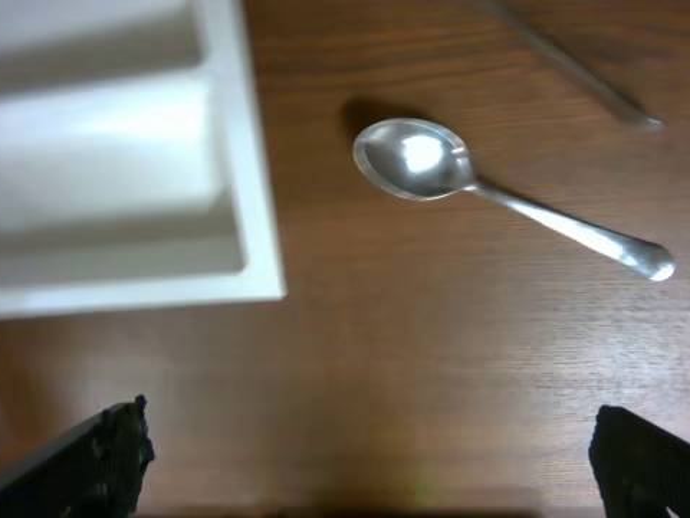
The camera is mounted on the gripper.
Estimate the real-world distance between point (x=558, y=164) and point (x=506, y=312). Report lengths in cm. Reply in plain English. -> The Euclidean distance from point (x=558, y=164) to point (x=506, y=312) measures 9 cm.
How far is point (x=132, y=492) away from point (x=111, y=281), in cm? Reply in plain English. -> Point (x=132, y=492) and point (x=111, y=281) are 21 cm apart.
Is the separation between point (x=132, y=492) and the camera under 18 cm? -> Yes.
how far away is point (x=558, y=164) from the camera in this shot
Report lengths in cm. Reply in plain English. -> The distance from the camera to point (x=558, y=164) is 26 cm.
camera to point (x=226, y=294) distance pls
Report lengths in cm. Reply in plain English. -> From the lens, point (x=226, y=294) is about 26 cm away.
